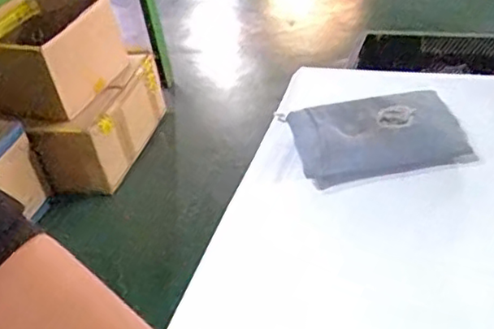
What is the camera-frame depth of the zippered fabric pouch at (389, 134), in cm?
63.6
